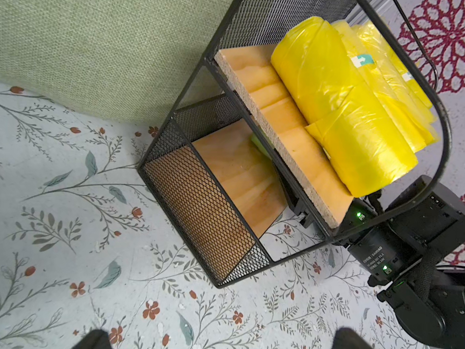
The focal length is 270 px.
Someone facing the camera is told to glance toward the green cushion seen at column 94, row 30. With 12 o'clock straight ahead, should they glance nearer 3 o'clock or 9 o'clock?
A) 3 o'clock
B) 9 o'clock
Answer: A
With x increasing rightward, is the step dx from the green cushion seen at column 94, row 30 to the image centre positive?
A) yes
B) no
Answer: A
